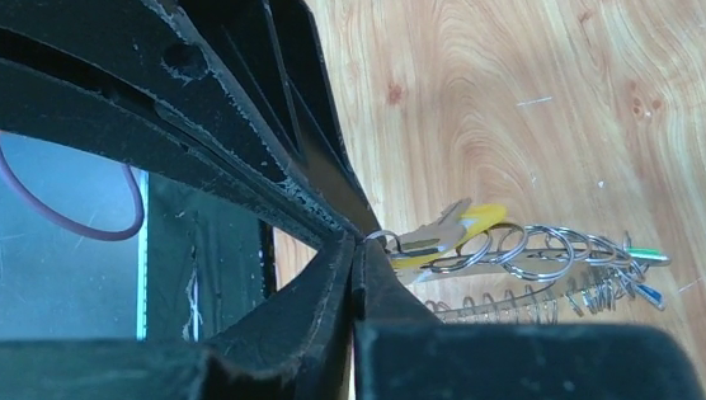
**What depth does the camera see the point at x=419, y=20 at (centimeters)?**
41.5 cm.

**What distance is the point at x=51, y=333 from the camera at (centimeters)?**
51.2 cm.

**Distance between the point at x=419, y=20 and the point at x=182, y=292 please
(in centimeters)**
28.7 cm.

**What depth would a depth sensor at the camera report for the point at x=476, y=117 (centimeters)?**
37.0 cm.

